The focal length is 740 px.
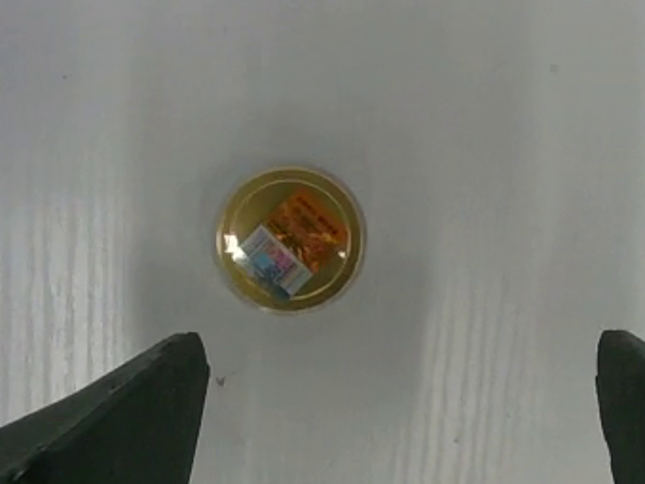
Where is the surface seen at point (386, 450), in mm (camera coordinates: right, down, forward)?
(18, 58, 205)

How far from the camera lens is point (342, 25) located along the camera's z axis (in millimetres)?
200

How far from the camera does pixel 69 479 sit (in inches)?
3.67

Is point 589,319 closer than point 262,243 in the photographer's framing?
No

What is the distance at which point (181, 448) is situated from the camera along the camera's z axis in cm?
13.7

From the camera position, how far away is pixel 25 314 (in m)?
0.194

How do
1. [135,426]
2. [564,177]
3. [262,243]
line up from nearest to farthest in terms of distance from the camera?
[135,426] < [262,243] < [564,177]

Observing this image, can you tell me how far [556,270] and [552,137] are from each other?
0.126ft

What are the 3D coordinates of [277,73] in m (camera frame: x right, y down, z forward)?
(-0.011, -0.044, 0.199)

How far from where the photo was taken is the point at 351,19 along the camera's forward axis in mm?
200

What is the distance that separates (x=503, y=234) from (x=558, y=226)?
0.056ft

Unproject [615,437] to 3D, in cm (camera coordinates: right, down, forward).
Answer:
(5.4, 3.6, 13.0)

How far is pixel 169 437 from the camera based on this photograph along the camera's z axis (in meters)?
0.130

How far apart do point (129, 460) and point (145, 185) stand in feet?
0.320

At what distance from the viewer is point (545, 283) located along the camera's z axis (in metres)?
0.209

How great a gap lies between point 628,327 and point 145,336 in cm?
13.8

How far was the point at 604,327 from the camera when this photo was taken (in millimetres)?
211

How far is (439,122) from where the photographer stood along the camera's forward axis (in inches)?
8.02

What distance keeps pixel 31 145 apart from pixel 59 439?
0.116 meters

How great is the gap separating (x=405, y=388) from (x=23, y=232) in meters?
0.107

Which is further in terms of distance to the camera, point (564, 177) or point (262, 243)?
point (564, 177)

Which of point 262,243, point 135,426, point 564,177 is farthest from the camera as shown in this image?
point 564,177
